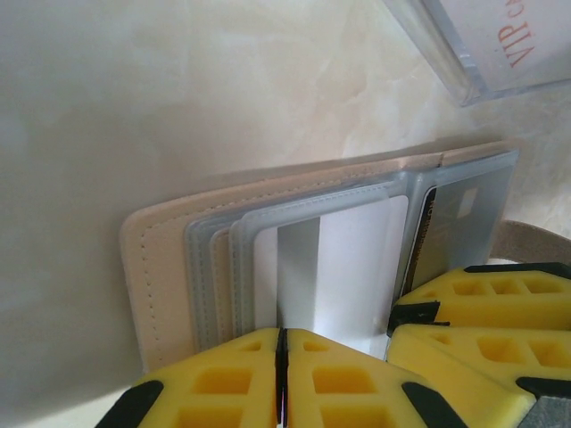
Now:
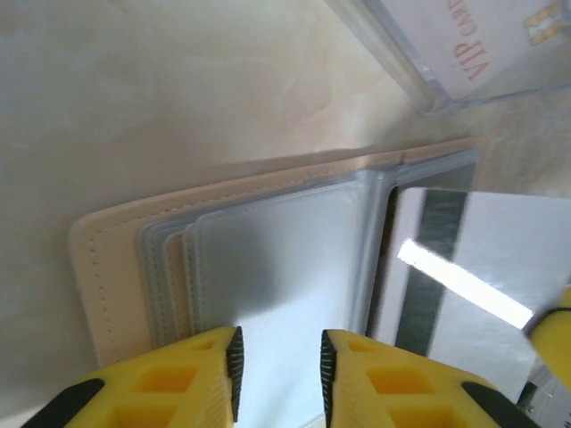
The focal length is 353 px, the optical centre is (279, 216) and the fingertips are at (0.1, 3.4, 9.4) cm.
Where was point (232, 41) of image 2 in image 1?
[269, 14]
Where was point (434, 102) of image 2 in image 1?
[469, 90]
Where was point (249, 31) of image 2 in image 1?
[286, 4]
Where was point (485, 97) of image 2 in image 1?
[525, 86]
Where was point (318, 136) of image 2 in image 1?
[352, 124]
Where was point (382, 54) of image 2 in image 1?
[420, 38]
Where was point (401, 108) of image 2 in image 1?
[436, 97]
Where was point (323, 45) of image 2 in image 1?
[360, 23]
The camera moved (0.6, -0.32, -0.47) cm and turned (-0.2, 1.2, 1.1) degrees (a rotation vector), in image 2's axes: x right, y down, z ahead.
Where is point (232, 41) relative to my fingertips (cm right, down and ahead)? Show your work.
Match in image 1: (269, 14)
Lens distortion: small
With the camera's turn undone = (269, 14) rotated by (0.2, -1.2, -1.1) degrees = (258, 12)
Parallax in y = 12 - 41 = -29 px
Pixels from centre = 12 - 216 = -204 px
Depth = (focal length · move down - pixels from centre · move ahead) / parallax = (353 · (-0.32) - (-204) · (-0.47)) / (-29) = (-112.96 - 95.88) / (-29) = -208.84 / (-29) = 7.2 cm
Right of the camera = (x - centre x) · depth / focal length = (232 - 279) · 7.2 / 353 = -1.0 cm
Down from the camera = (y - centre y) · depth / focal length = (41 - 216) · 7.2 / 353 = -3.6 cm
From the fingertips = (right, down, depth) - fingertips = (-1.0, -3.6, 7.2) - (0.1, 3.4, 9.4) = (-1.1, -7.0, -2.2) cm
Would closing now pinch that exact spot? no
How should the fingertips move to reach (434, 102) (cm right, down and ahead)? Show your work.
Match in image 1: (469, 90)
Lens distortion: small
With the camera's turn undone = (469, 90) rotated by (0.2, -1.2, -1.1) degrees = (457, 86)
Parallax in x = 457 - 434 = 23 px
Pixels from centre = 457 - 279 = 178 px
Depth = (focal length · move right - pixels from centre · move ahead) / parallax = (353 · 0.6 - 178 · (-0.47)) / 23 = (211.8 - (-83.66)) / 23 = 295.46 / 23 = 12.8 cm
Right of the camera = (x - centre x) · depth / focal length = (434 - 279) · 12.8 / 353 = 5.6 cm
Down from the camera = (y - centre y) · depth / focal length = (102 - 216) · 12.8 / 353 = -4.1 cm
From the fingertips = (right, down, depth) - fingertips = (5.6, -4.1, 12.8) - (0.1, 3.4, 9.4) = (5.5, -7.5, 3.4) cm
Would closing now pinch that exact spot? no
